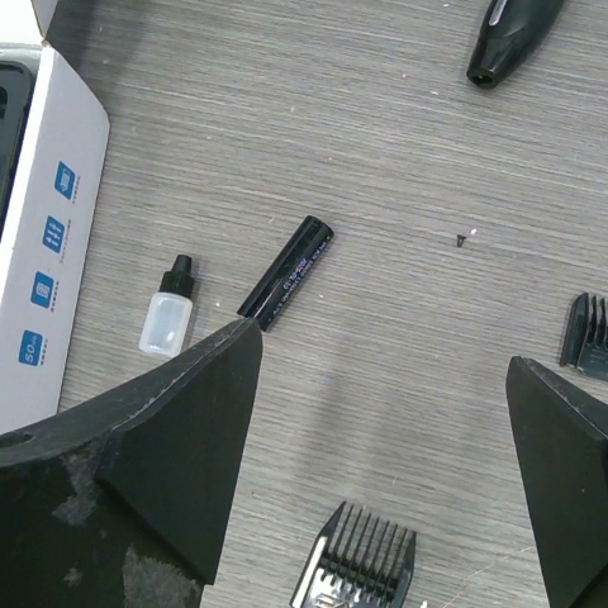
Question: Which half of the frame is the better place to drop a tool that must not touch the tiny bottle seen at 171,304, left or right?
Answer: right

Question: Suppose you stand behind the camera facing the same way. Which shoulder, right or left, is the tiny bottle seen at 171,304 closer to?
Answer: left

